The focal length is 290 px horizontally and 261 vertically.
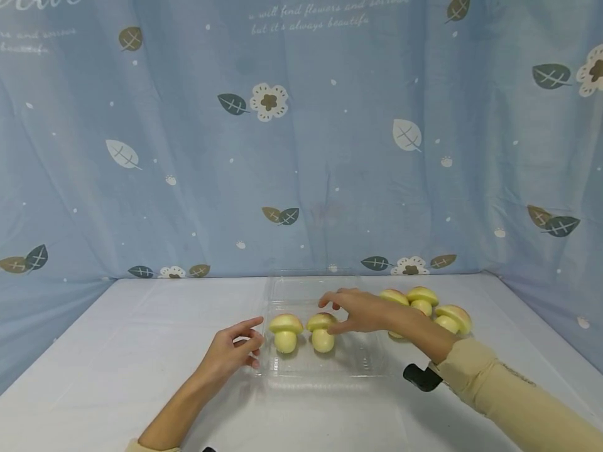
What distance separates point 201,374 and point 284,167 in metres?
0.465

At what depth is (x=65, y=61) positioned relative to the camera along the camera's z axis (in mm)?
539

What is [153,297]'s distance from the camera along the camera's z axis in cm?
68.0

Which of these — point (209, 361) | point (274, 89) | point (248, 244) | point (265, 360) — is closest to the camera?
point (209, 361)

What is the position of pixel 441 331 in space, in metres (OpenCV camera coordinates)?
(0.174, 0.146, 0.377)

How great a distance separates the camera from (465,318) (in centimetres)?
56.5

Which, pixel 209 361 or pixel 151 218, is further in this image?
pixel 151 218

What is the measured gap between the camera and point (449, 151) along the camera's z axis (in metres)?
0.643

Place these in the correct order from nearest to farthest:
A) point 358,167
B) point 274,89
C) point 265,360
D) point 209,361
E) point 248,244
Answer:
1. point 209,361
2. point 265,360
3. point 274,89
4. point 358,167
5. point 248,244

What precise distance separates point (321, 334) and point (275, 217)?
314mm

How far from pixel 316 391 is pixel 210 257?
0.430m

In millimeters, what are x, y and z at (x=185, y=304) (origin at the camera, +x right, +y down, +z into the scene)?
(-264, 198, 644)

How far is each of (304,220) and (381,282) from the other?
0.247 metres

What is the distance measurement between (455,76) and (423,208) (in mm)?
301

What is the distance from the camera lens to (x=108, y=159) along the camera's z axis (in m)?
0.622

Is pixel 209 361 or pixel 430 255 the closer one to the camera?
pixel 209 361

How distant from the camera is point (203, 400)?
0.389 meters

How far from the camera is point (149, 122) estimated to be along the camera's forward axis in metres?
0.598

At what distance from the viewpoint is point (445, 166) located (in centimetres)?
65.3

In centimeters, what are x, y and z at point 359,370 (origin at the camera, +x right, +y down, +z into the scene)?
(9.8, 27.7, 51.0)

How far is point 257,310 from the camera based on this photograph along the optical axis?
60.9 cm

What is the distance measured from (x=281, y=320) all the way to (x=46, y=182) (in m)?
0.578

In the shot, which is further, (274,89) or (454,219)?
(454,219)
